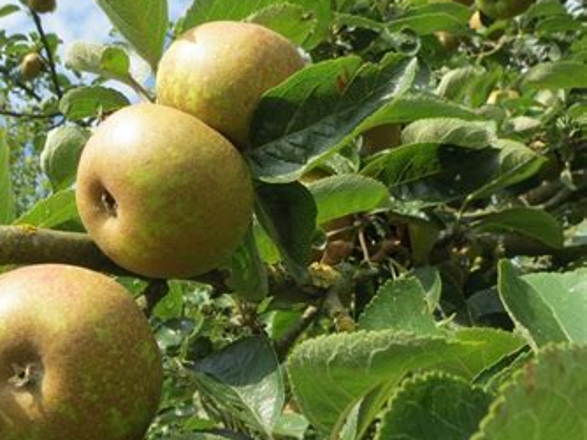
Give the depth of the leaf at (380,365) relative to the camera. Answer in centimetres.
41.2 cm.

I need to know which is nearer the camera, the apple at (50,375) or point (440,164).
The apple at (50,375).

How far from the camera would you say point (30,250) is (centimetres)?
50.0 cm.

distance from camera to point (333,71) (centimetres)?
51.4 cm.

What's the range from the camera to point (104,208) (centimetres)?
50.8 cm.

